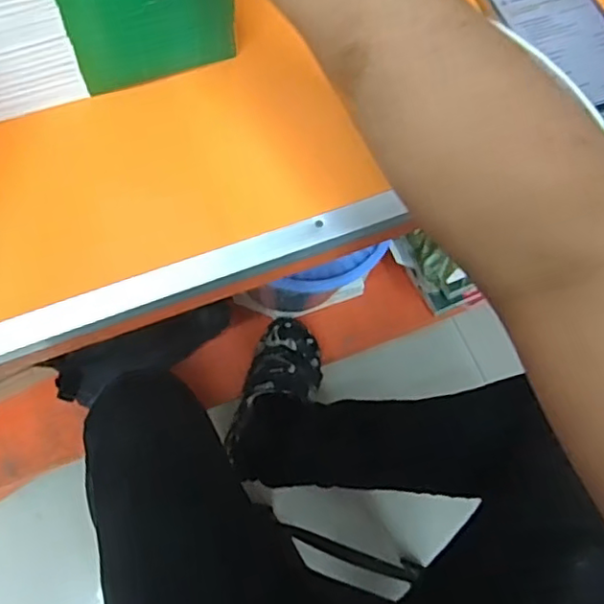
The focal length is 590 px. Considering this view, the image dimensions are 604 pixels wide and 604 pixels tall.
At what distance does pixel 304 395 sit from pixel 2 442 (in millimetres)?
494

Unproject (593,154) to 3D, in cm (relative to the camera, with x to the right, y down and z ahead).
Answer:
(11.5, -5.9, 24.1)

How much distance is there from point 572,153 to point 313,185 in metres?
0.208

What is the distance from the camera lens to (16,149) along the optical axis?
0.409 m

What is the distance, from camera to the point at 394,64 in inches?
9.38

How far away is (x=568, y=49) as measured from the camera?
16.74 inches

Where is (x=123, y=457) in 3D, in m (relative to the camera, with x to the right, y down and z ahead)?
(-0.181, 0.154, 0.604)

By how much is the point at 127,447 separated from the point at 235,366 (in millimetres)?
432

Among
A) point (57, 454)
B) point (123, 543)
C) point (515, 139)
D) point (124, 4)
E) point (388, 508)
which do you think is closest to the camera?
point (515, 139)

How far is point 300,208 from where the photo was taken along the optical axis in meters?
0.424

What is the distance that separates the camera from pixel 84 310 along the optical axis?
0.416 metres

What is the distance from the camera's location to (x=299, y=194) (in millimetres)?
423

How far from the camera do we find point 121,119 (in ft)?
1.408

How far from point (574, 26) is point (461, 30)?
0.811 ft

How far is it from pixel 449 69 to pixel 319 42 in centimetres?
5.9

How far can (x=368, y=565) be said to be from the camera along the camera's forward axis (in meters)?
0.985

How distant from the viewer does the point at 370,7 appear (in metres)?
0.237

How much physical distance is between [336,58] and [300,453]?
2.276ft

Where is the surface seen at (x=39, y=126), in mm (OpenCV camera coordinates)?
(-196, -131, 415)

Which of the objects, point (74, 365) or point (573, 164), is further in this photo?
point (74, 365)

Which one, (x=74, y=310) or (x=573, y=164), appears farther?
(x=74, y=310)

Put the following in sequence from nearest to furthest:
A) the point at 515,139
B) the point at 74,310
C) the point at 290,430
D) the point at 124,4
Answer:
1. the point at 515,139
2. the point at 124,4
3. the point at 74,310
4. the point at 290,430

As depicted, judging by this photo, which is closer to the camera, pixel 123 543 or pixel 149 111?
pixel 149 111
